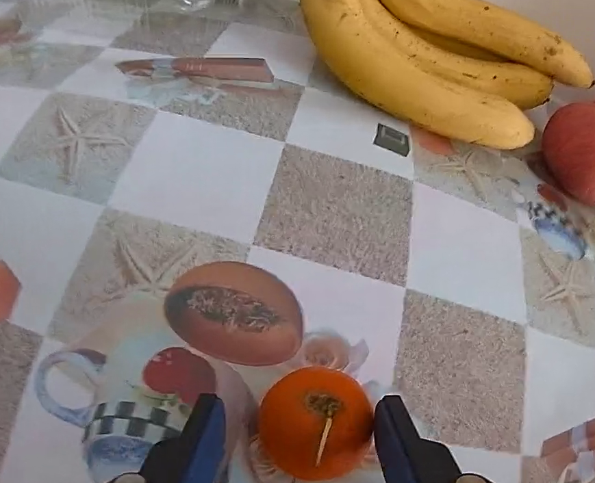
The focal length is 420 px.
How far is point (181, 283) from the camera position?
6.18 inches

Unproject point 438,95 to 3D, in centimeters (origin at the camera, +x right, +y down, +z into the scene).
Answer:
(7.9, -8.4, 21.9)

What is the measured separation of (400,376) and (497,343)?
0.173 ft

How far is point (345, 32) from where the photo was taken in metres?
0.22

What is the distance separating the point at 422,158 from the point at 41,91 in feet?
0.72

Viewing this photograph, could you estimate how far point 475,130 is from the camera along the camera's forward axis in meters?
0.22

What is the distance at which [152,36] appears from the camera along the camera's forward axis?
0.817 feet

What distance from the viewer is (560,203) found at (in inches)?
9.37

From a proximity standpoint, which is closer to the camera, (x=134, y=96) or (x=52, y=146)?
(x=52, y=146)

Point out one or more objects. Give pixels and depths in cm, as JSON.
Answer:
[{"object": "untouched orange", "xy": [315, 423], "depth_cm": 11.0}]

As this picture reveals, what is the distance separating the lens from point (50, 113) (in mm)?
189

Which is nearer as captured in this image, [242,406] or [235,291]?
[242,406]

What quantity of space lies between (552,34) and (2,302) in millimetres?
356

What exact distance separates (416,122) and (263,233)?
4.77 inches

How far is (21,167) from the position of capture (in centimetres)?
16.9

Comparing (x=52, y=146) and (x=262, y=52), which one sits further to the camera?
(x=262, y=52)

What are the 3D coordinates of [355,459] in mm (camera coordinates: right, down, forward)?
(17, 64, 112)

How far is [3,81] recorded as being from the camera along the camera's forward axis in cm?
19.9
